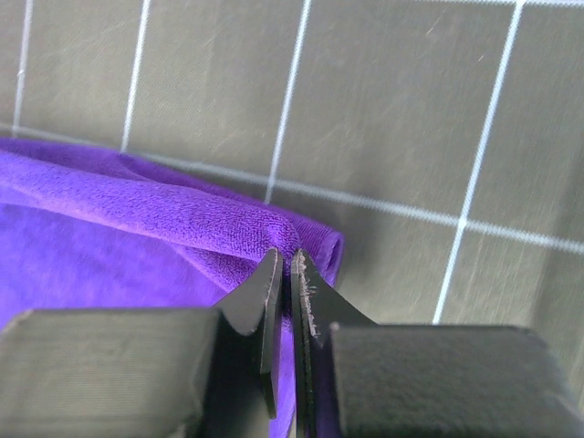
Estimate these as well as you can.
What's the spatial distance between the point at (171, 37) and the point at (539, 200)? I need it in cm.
22.8 cm

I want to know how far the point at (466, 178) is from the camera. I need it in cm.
17.6 cm

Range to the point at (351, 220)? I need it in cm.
19.5 cm

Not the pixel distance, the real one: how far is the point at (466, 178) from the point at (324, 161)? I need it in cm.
7.3 cm

